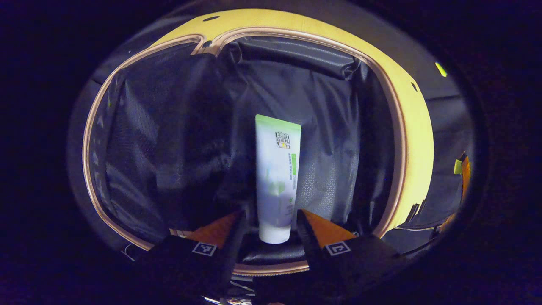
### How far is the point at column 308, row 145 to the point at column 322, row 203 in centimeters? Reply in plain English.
~9.2 centimeters

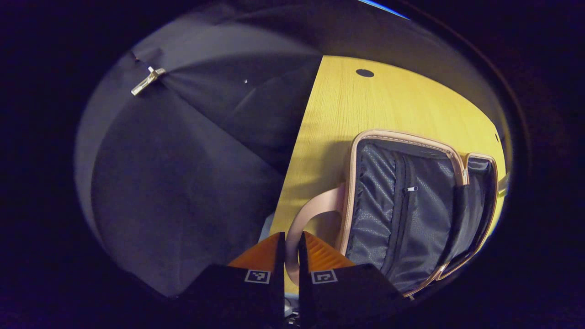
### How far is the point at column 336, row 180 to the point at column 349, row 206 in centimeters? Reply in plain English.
~7.4 centimeters

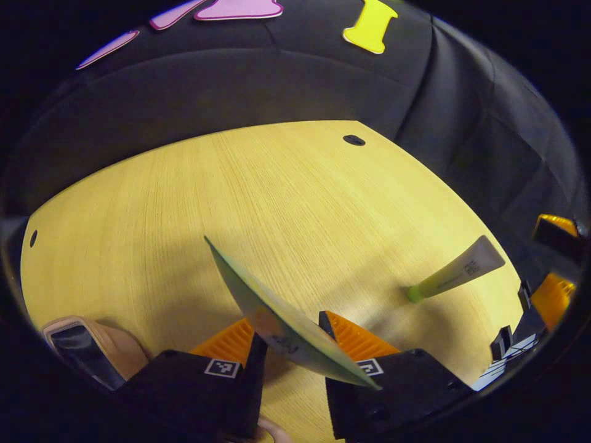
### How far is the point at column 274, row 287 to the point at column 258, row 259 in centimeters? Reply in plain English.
~3.9 centimeters

